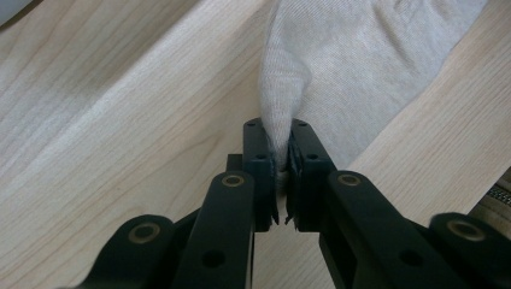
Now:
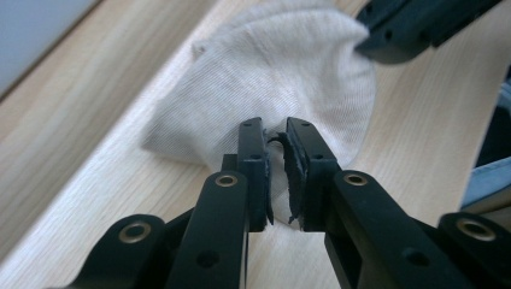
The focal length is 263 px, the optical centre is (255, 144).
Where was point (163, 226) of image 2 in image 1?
on the gripper
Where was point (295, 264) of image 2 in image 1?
[404, 104]
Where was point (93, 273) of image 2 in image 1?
on the gripper
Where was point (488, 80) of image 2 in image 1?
out of view
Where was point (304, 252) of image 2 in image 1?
[413, 97]
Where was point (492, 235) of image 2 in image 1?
on the gripper
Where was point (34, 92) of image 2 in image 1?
out of view
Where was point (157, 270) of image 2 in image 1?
on the gripper
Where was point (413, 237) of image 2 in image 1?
on the gripper
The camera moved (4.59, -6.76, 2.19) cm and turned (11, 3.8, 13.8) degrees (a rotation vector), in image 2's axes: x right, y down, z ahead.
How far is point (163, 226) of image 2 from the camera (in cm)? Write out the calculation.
Match in image 1: it moves with the camera, so can't triangulate
Depth ≈ 6.0 cm
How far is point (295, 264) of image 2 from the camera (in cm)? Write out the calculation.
Match in image 1: (404, 104)
Lens distortion: small
Corrected for the turn = (404, 104) rotated by (-11, -3.8, -13.8) degrees = (372, 124)
Shift in y = 124 - 264 = -140 px
Pixels from centre = 124 - 144 = -20 px
Depth = (focal length × move down - pixels from centre × move ahead) / shift = (263 × (-6.76) - (-20) × 2.19) / (-140) = (-1777.88 - (-43.8)) / (-140) = -1734.08 / (-140) = 12.4 cm
